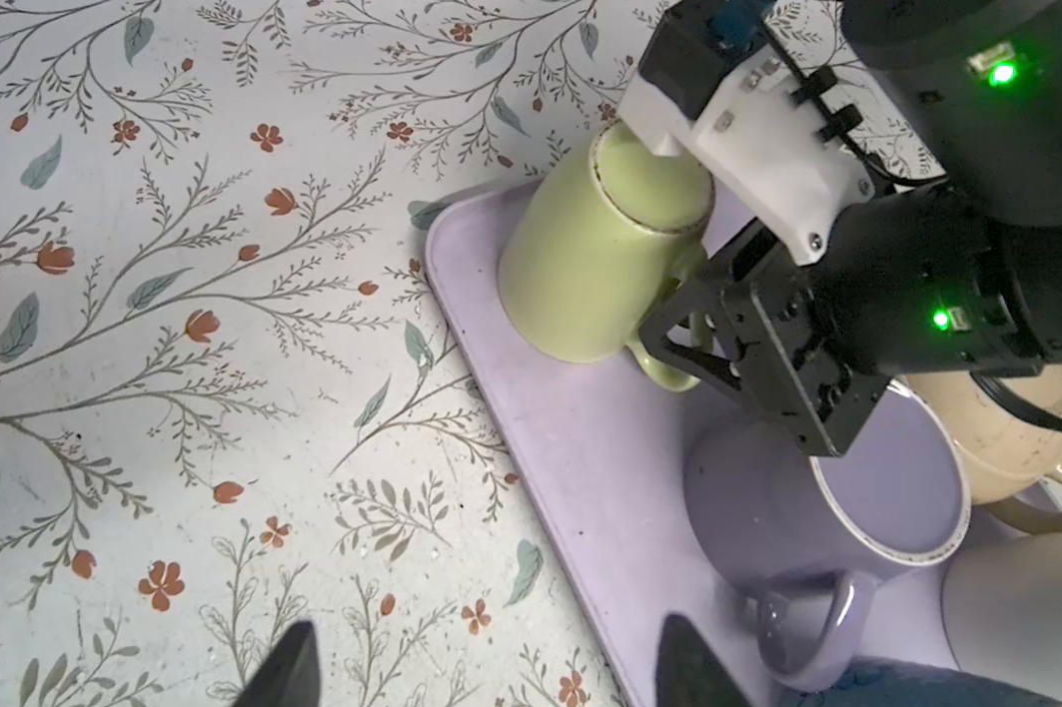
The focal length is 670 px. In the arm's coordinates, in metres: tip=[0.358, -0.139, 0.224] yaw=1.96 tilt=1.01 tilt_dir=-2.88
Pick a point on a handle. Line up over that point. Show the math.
Handle: at (808, 673)
Going straight down, the gripper lands at: (382, 682)
Offset right in the picture: about 0.162 m
Offset up in the picture: about 0.002 m
Picture right, in the arm's axes = (cos(yaw), sin(yaw)) = (cos(1.96), sin(1.96)) = (-0.379, 0.925)
Picture up, in the arm's axes = (-sin(yaw), cos(yaw)) = (-0.925, -0.379)
Move = offset right * picture right + offset up * picture up = 0.162 * (-0.379, 0.925) + 0.002 * (-0.925, -0.379) = (-0.063, 0.149) m
Target = tip + move = (0.358, -0.139) + (-0.063, 0.149) = (0.295, 0.010) m
Length of the move = sqrt((-0.063)^2 + 0.149^2) = 0.162 m
Already lined up (within 0.02 m)? 0.162 >= 0.02, so no
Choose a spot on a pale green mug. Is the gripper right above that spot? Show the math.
Pale green mug: at (601, 253)
Going straight down, the gripper lands at: (382, 682)
Offset right in the picture: about 0.075 m
Offset up in the picture: about 0.143 m
Picture right, in the arm's axes = (cos(yaw), sin(yaw)) = (cos(1.96), sin(1.96)) = (-0.379, 0.925)
Picture up, in the arm's axes = (-sin(yaw), cos(yaw)) = (-0.925, -0.379)
Move = offset right * picture right + offset up * picture up = 0.075 * (-0.379, 0.925) + 0.143 * (-0.925, -0.379) = (-0.161, 0.015) m
Target = tip + move = (0.358, -0.139) + (-0.161, 0.015) = (0.197, -0.124) m
Length of the move = sqrt((-0.161)^2 + 0.015^2) = 0.162 m
Lined up (within 0.02 m)? 0.162 >= 0.02, so no
